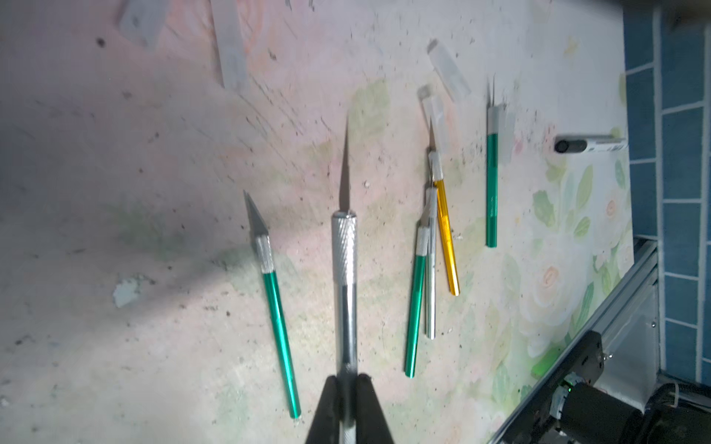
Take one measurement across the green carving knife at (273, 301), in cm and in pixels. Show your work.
Actual size: about 12.9 cm
Edge pixels: (253, 201), (298, 417)
Apparent size = sqrt((298 - 253)^2 + (417 - 201)^2) = 221 px
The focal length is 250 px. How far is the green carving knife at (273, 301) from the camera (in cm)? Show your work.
Depth = focal length * actual size / apparent size = 250 * 12.9 / 221 = 14.6 cm
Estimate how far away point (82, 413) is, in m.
0.115
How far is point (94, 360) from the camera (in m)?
0.115
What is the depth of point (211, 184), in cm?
12.8
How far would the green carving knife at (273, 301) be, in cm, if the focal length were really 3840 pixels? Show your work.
Depth = focal length * actual size / apparent size = 3840 * 12.9 / 221 = 224.1 cm
